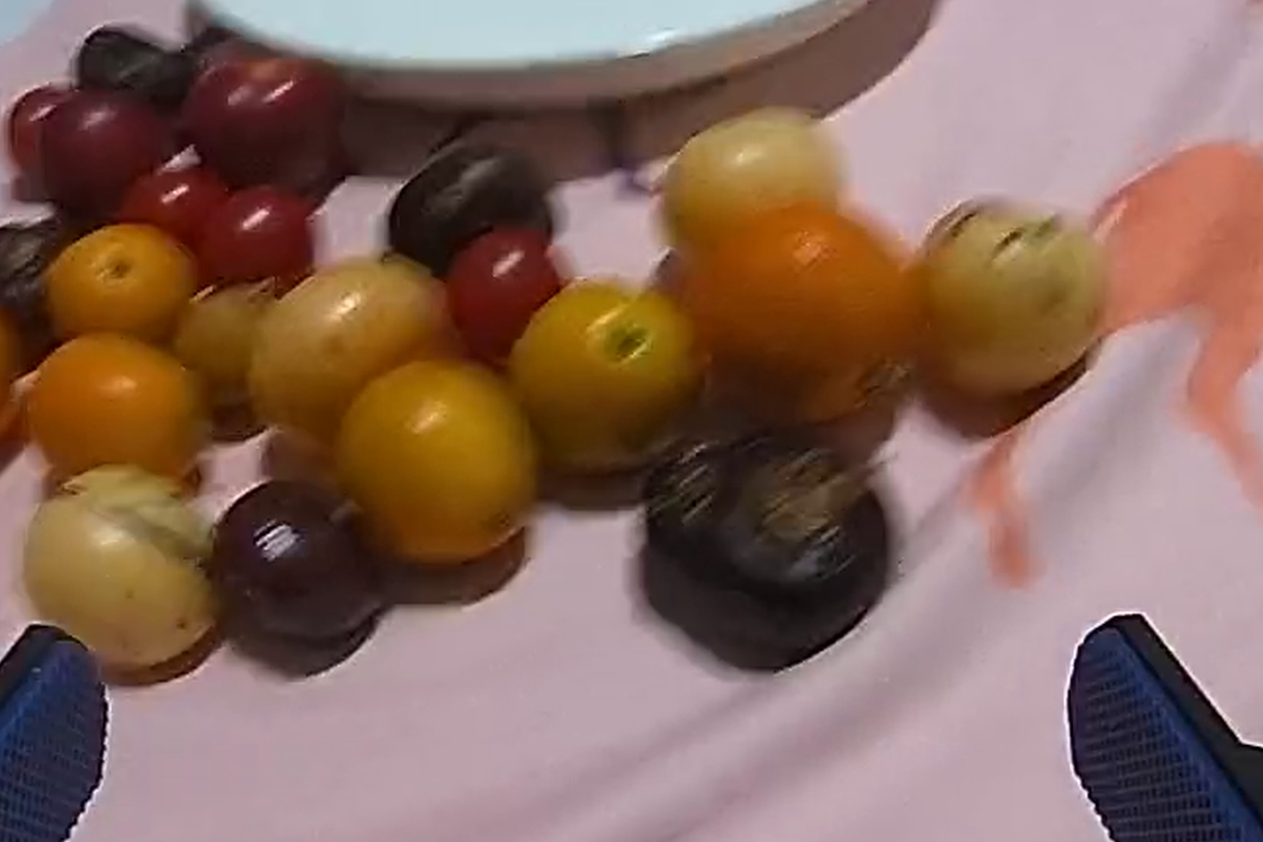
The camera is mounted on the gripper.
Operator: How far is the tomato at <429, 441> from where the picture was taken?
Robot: Roughly 0.214 m.
